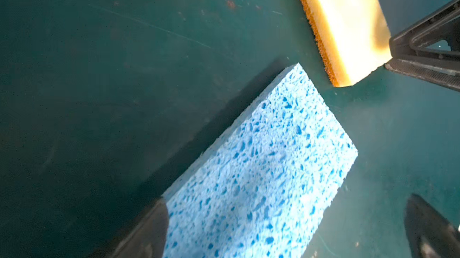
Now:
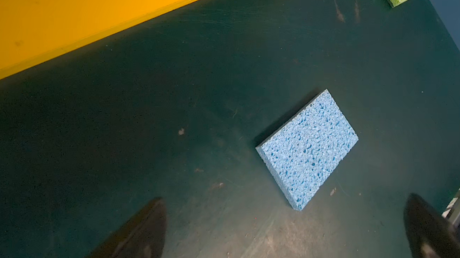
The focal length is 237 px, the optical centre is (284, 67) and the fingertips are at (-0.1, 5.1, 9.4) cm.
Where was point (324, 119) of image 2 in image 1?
[296, 127]
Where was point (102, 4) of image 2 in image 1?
out of view
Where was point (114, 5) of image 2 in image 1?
out of view
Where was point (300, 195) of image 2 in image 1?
out of view
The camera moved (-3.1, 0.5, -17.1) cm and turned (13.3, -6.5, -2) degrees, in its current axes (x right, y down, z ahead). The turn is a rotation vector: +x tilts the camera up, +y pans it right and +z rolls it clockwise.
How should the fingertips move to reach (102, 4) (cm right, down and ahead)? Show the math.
Same point in image 1: out of view, so can't triangulate
Estimated depth ≈ 22.8 cm
Right of the camera ≈ -17.5 cm
Down from the camera ≈ -5.8 cm
From the fingertips = (right, down, depth) - fingertips = (-17.5, -5.8, 22.8) - (-0.1, 5.1, 9.4) = (-17.4, -10.9, 13.4) cm
Between the fingers? no
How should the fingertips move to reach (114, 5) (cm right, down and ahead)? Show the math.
Same point in image 1: out of view, so can't triangulate
Estimated depth ≈ 23.2 cm
Right of the camera ≈ -16.7 cm
Down from the camera ≈ -5.8 cm
From the fingertips = (right, down, depth) - fingertips = (-16.7, -5.8, 23.2) - (-0.1, 5.1, 9.4) = (-16.6, -10.9, 13.8) cm
Between the fingers? no
